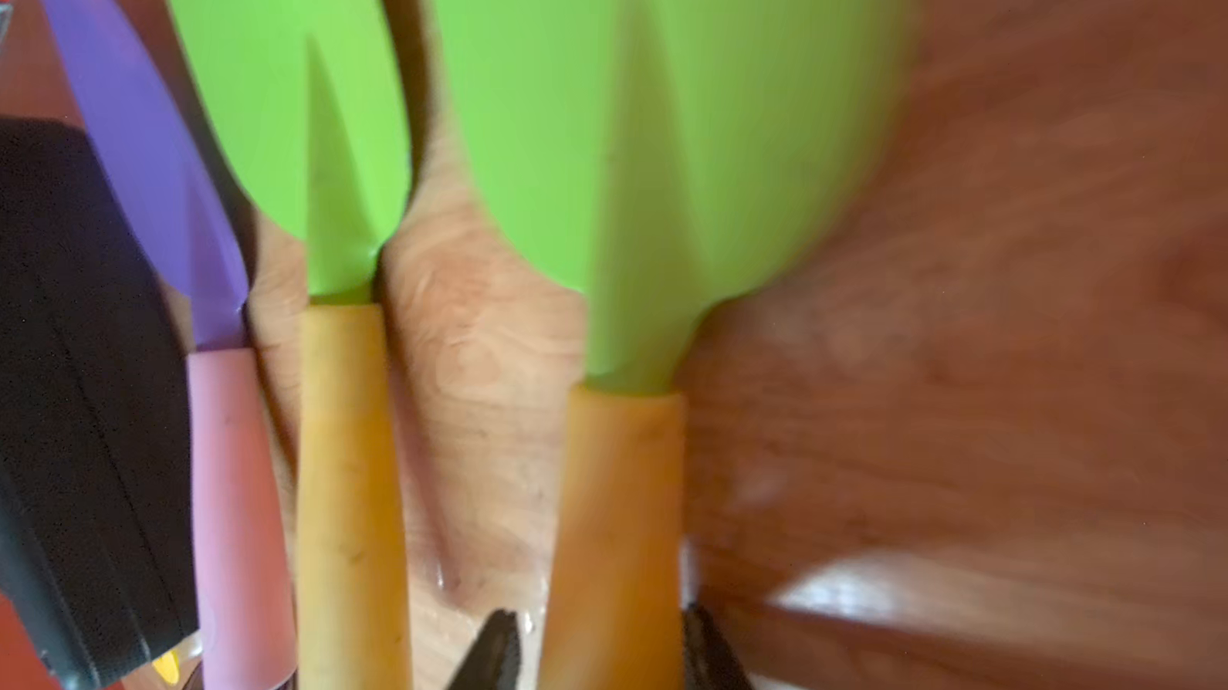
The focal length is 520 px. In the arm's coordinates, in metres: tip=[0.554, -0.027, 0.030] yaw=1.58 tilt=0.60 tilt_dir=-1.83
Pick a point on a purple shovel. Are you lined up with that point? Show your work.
Purple shovel: at (138, 133)
Going straight down, the gripper lands at: (628, 603)
Offset right in the picture ≈ -0.167 m
Offset up in the picture ≈ 0.085 m
Picture right, in the arm's axes = (cos(yaw), sin(yaw)) = (cos(1.58), sin(1.58)) = (-0.009, 1.000)
Picture up, in the arm's axes = (-sin(yaw), cos(yaw)) = (-1.000, -0.009)
Move = offset right * picture right + offset up * picture up = -0.167 * (-0.009, 1.000) + 0.085 * (-1.000, -0.009) = (-0.083, -0.168) m
Goal = tip + move = (0.554, -0.027) + (-0.083, -0.168) = (0.471, -0.195) m
Distance to move = sqrt((-0.083)^2 + (-0.168)^2) = 0.187 m
Lined up (within 0.02 m)? 0.187 >= 0.02, so no
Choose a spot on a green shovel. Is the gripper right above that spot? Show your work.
Green shovel: at (673, 36)
Going straight down, the gripper lands at: (628, 603)
Offset right in the picture ≈ 0.009 m
Offset up in the picture ≈ 0.091 m
Picture right, in the arm's axes = (cos(yaw), sin(yaw)) = (cos(1.58), sin(1.58)) = (-0.009, 1.000)
Picture up, in the arm's axes = (-sin(yaw), cos(yaw)) = (-1.000, -0.009)
Move = offset right * picture right + offset up * picture up = 0.009 * (-0.009, 1.000) + 0.091 * (-1.000, -0.009) = (-0.091, 0.008) m
Goal = tip + move = (0.554, -0.027) + (-0.091, 0.008) = (0.463, -0.019) m
Distance to move = sqrt((-0.091)^2 + 0.008^2) = 0.091 m
Lined up (within 0.02 m)? 0.091 >= 0.02, so no
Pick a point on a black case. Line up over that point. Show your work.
Black case: at (20, 312)
Going straight down, the gripper lands at: (628, 603)
Offset right in the picture ≈ -0.214 m
Offset up in the picture ≈ 0.032 m
Picture right, in the arm's axes = (cos(yaw), sin(yaw)) = (cos(1.58), sin(1.58)) = (-0.009, 1.000)
Picture up, in the arm's axes = (-sin(yaw), cos(yaw)) = (-1.000, -0.009)
Move = offset right * picture right + offset up * picture up = -0.214 * (-0.009, 1.000) + 0.032 * (-1.000, -0.009) = (-0.030, -0.214) m
Goal = tip + move = (0.554, -0.027) + (-0.030, -0.214) = (0.524, -0.241) m
Distance to move = sqrt((-0.030)^2 + (-0.214)^2) = 0.216 m
Lined up before the move (within 0.02 m)? 0.216 >= 0.02, so no
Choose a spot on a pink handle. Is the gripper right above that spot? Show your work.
Pink handle: at (246, 612)
Going straight down, the gripper lands at: (628, 603)
Offset right in the picture ≈ -0.123 m
Offset up in the picture ≈ -0.049 m
Picture right, in the arm's axes = (cos(yaw), sin(yaw)) = (cos(1.58), sin(1.58)) = (-0.009, 1.000)
Picture up, in the arm's axes = (-sin(yaw), cos(yaw)) = (-1.000, -0.009)
Move = offset right * picture right + offset up * picture up = -0.123 * (-0.009, 1.000) + (-0.049) * (-1.000, -0.009) = (0.050, -0.123) m
Goal = tip + move = (0.554, -0.027) + (0.050, -0.123) = (0.604, -0.150) m
Distance to move = sqrt(0.050^2 + (-0.123)^2) = 0.133 m
Lined up (within 0.02 m)? 0.133 >= 0.02, so no
